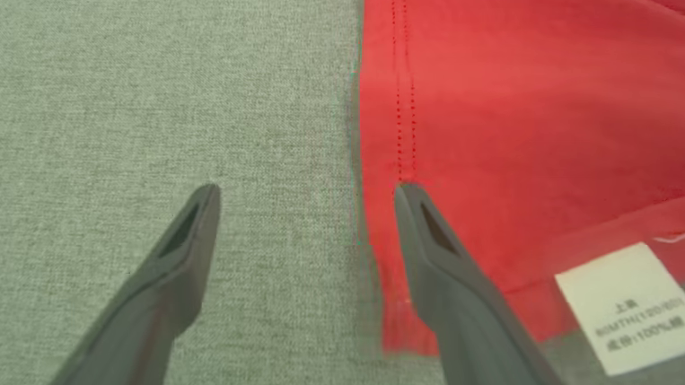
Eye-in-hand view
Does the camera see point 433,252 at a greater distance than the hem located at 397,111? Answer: Nope
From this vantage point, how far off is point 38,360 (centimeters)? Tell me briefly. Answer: Point 38,360 lies at roughly 12.7 cm from the camera.
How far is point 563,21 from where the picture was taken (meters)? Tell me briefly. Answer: Seen from the camera, point 563,21 lies at a depth of 0.172 m.
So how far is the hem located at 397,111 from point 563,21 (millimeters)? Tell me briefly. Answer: The Euclidean distance from the hem located at 397,111 to point 563,21 measures 76 mm.
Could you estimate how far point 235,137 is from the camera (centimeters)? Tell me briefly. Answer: From where the picture was taken, point 235,137 is about 16.2 cm away.
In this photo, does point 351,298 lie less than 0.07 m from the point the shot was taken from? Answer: Nope
